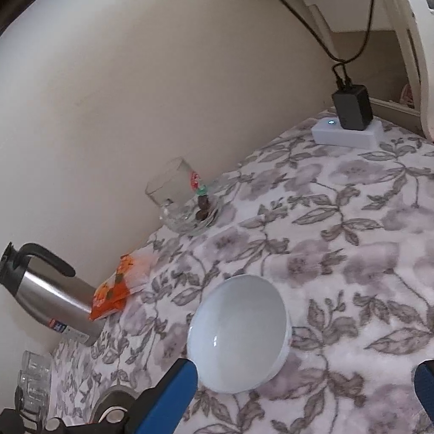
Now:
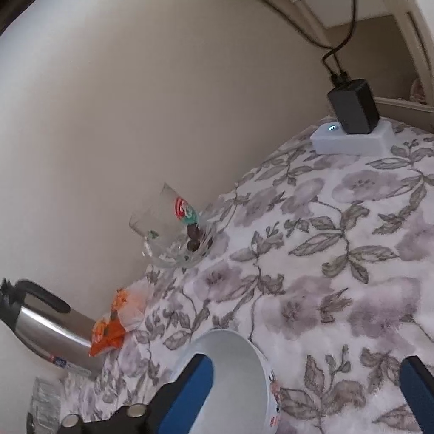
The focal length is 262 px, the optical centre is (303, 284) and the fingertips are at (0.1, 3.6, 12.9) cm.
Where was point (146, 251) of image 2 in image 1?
[164, 214]
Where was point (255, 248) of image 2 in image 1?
[263, 217]
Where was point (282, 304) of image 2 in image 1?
[289, 260]
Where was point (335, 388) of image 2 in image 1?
[334, 323]
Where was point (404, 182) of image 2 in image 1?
[389, 172]
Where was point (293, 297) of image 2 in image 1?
[297, 255]
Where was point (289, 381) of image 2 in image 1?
[295, 320]
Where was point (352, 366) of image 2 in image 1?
[347, 306]
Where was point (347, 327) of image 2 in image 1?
[342, 277]
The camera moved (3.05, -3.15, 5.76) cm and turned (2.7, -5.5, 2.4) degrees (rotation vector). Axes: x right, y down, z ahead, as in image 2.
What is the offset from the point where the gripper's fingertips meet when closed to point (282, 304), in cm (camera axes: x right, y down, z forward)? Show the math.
In image 1: (289, 260)
Lens distortion: small
Without the rotation = (289, 260) rotated by (-2.7, 5.5, -2.4) degrees = (313, 273)
Disparity in x = 313 - 282 = 31 px
Pixels from centre = 313 - 303 = 10 px
Depth = (focal length * move right - pixels from centre * move ahead) / disparity = (262 * 3.05 - 10 * 5.76) / 31 = (799.1 - 57.6) / 31 = 741.5 / 31 = 23.9 cm
Right of the camera = (x - centre x) * depth / focal length = (282 - 303) * 23.9 / 262 = -1.9 cm
Down from the camera = (y - centre y) * depth / focal length = (304 - 284) * 23.9 / 262 = 1.8 cm
From the fingertips = (right, down, depth) - fingertips = (-1.9, 1.8, 23.9) - (0.1, 3.6, 12.9) = (-2.0, -1.8, 11.0) cm
Would closing now pinch that exact spot? no
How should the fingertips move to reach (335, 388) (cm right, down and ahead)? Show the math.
In image 1: (334, 323)
Lens distortion: too large to triangulate
Depth: about 18.8 cm
Right of the camera: about 2.5 cm
Down from the camera: about 8.0 cm
From the fingertips = (right, down, depth) - fingertips = (2.5, 8.0, 18.8) - (0.1, 3.6, 12.9) = (2.4, 4.4, 5.9) cm
Would closing now pinch that exact spot? no
